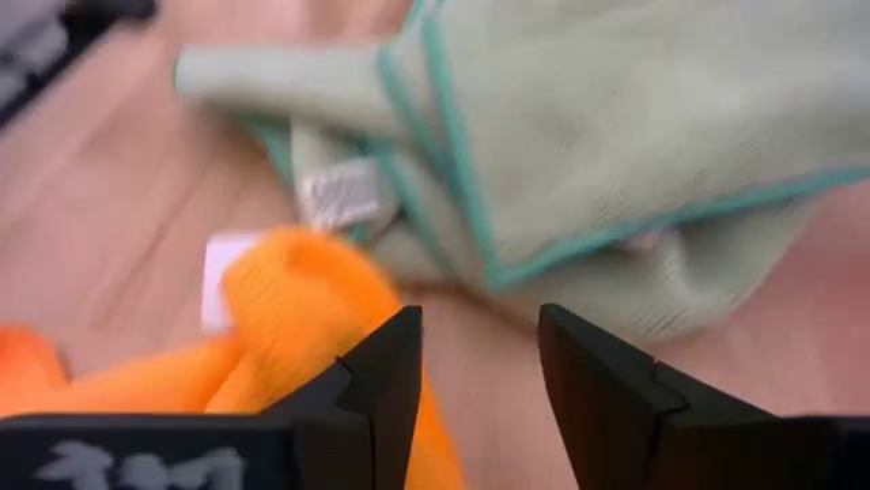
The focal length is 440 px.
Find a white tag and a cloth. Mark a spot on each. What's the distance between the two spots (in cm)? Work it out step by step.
White tag: pixel (343, 192), depth ~ 16.1 cm
Cloth: pixel (593, 123), depth ~ 13.8 cm
Gap in the image plane ~ 8.6 cm
Depth gap = 16.1 - 13.8 = 2.3 cm
Distance = sqrt(gap in the image plane**2 + depth gap**2) = sqrt(8.6**2 + 2.3**2) = 8.9 cm
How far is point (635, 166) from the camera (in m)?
0.129
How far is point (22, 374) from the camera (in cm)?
14.3
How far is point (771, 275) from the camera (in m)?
0.173
